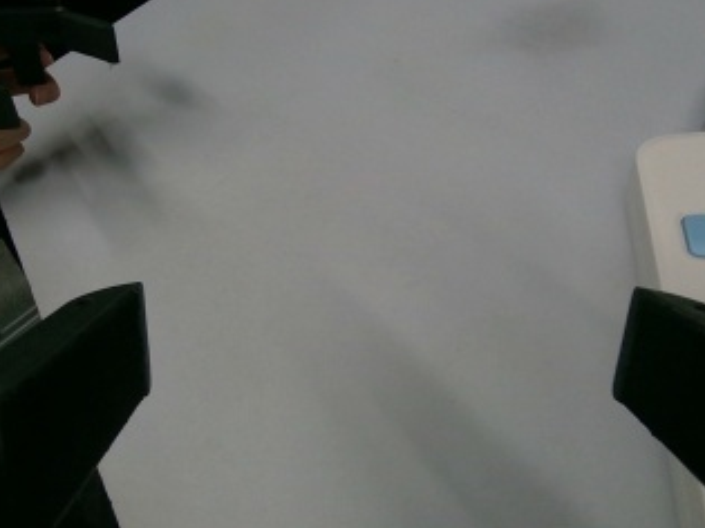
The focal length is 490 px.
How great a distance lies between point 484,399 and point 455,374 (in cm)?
1.4

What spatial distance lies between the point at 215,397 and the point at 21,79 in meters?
0.267

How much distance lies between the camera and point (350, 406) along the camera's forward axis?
20.0 centimetres

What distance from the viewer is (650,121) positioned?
0.235 meters

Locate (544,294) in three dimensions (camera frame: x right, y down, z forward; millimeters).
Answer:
(78, 12, 202)

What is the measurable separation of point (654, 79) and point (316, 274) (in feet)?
0.642

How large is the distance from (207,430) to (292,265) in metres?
0.089

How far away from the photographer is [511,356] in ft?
0.630

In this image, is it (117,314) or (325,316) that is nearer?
(117,314)

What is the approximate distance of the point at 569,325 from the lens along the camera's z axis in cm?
19.2

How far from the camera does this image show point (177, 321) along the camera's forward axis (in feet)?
0.827

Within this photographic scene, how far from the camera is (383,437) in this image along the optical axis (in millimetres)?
189

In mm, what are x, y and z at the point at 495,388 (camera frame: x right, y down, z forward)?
(54, 47, 187)

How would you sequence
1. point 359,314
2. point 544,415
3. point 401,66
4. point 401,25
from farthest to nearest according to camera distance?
point 401,25
point 401,66
point 359,314
point 544,415

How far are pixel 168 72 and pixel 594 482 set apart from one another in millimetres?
420

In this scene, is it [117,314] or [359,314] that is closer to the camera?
[117,314]

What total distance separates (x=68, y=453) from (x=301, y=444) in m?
0.141

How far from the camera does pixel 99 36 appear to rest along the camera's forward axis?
0.311 metres

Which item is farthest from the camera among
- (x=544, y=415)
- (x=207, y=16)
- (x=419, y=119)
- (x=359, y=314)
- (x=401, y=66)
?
(x=207, y=16)

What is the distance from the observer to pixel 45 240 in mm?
328

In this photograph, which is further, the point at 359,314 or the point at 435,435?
the point at 359,314

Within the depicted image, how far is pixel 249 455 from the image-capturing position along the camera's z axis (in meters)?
0.200

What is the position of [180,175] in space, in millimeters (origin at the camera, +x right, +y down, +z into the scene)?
(-117, -60, 324)
